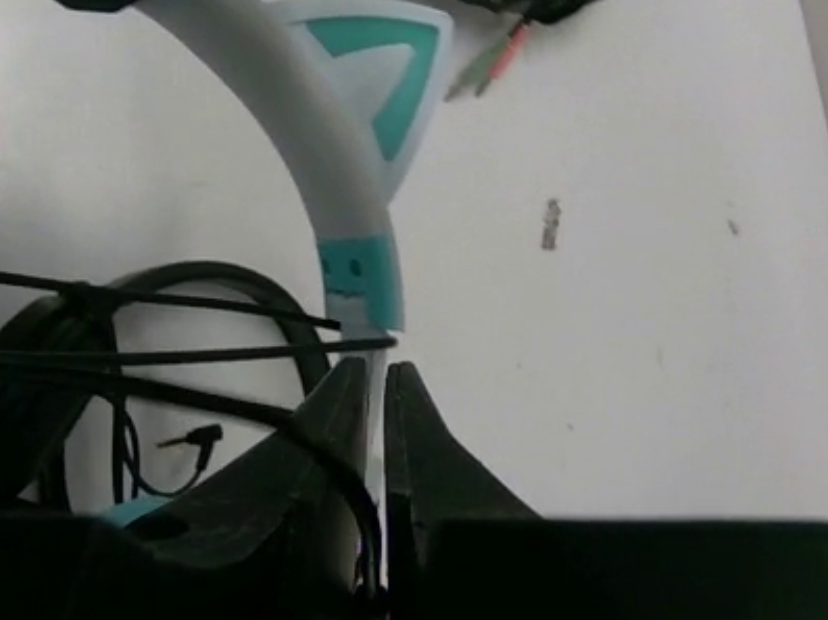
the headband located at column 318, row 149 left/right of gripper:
left
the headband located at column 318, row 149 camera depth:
19.3 cm
